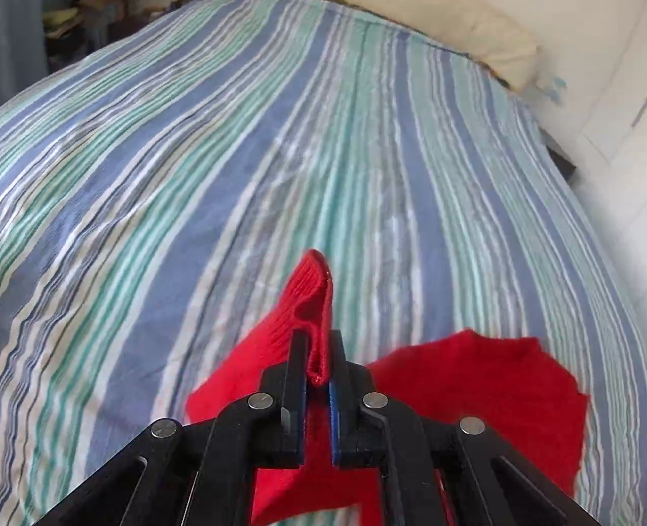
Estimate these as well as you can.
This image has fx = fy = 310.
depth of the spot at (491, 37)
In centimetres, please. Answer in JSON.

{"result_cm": 107.4}

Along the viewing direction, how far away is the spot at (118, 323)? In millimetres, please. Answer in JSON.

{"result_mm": 261}

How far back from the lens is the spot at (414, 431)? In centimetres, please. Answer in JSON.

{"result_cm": 6.6}

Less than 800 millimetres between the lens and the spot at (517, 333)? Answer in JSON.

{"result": true}

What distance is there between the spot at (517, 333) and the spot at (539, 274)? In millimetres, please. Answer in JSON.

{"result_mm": 191}

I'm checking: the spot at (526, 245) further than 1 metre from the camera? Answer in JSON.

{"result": false}

